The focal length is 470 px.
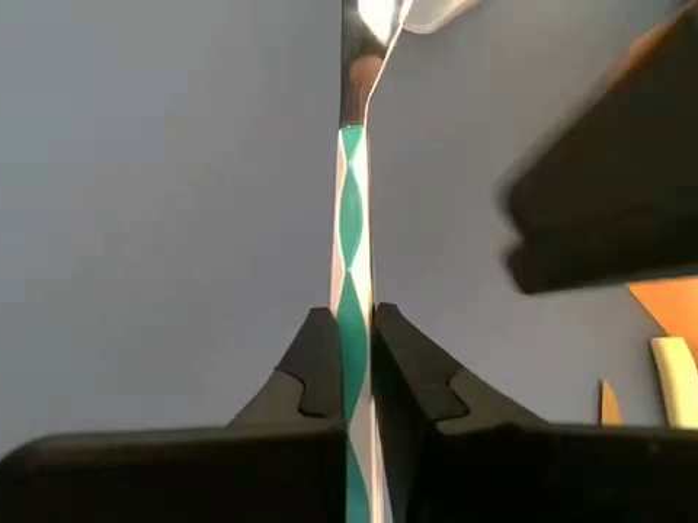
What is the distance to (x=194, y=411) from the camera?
184mm

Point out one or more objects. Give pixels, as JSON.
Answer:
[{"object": "slim clear-greenish utensil", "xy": [351, 218]}]

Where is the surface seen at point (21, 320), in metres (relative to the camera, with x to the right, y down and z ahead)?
(-0.120, 0.022, 0.161)

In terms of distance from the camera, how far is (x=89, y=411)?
166 millimetres

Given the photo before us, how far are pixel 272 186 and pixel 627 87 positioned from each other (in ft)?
0.521

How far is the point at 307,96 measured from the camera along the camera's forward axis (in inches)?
9.20

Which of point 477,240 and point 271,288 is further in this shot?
point 477,240

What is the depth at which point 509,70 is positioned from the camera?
302 millimetres

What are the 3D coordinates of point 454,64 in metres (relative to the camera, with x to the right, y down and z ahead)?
(0.061, -0.115, 0.282)

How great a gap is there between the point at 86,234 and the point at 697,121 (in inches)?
7.29

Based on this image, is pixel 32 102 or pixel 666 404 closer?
pixel 32 102

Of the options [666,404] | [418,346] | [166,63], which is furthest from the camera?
[666,404]

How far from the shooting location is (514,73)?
0.304 m

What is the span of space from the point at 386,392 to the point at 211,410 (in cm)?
13.2

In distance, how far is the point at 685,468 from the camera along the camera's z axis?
37mm

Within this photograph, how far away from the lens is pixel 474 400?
67mm

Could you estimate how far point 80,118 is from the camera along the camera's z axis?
0.182 m
